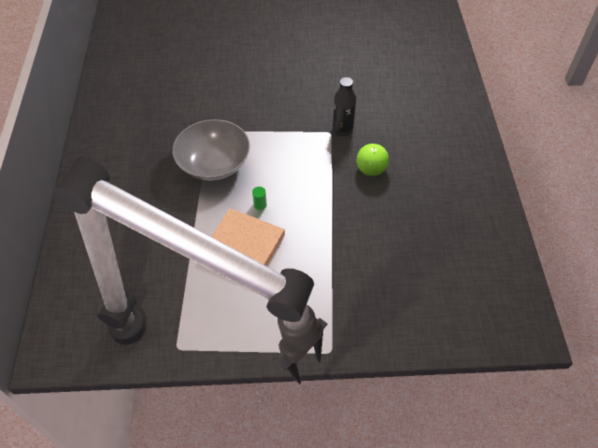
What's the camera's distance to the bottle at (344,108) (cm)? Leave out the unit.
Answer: 149
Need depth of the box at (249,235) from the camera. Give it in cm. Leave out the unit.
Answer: 136
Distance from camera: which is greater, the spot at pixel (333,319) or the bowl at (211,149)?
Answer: bowl at (211,149)
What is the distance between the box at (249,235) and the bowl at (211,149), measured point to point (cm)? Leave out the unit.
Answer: 29
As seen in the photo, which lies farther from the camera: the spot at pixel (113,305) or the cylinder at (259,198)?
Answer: cylinder at (259,198)
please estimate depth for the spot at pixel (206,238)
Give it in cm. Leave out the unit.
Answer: 86
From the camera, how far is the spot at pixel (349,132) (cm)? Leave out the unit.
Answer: 156
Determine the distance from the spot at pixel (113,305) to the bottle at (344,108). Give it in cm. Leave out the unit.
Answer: 72
